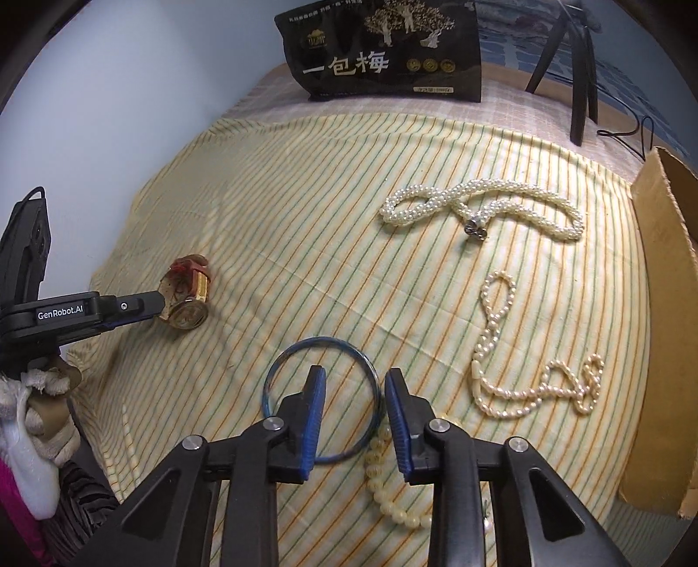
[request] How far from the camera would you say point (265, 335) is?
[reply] 16 cm
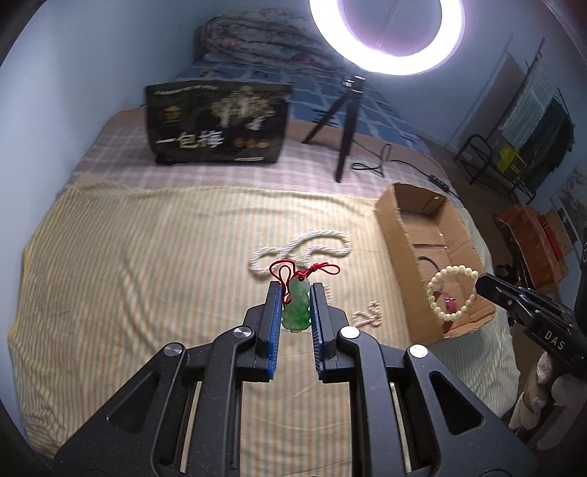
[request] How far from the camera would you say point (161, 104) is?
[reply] 26 cm
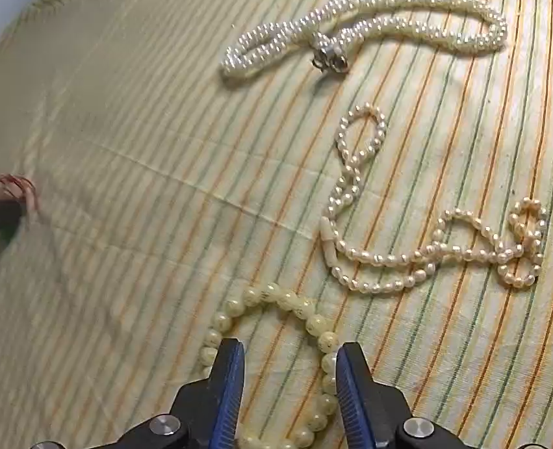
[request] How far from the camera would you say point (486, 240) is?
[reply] 13 cm
